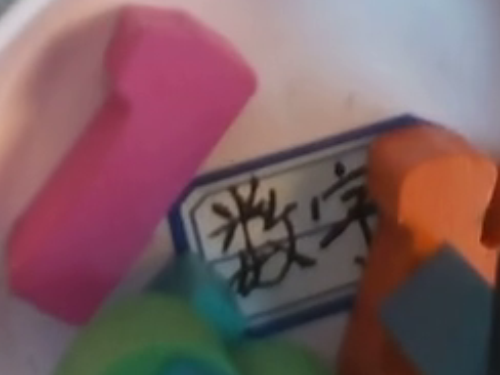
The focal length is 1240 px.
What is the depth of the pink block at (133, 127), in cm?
14.4
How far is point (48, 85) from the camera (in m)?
0.148
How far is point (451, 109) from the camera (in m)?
0.163
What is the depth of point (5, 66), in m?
0.142
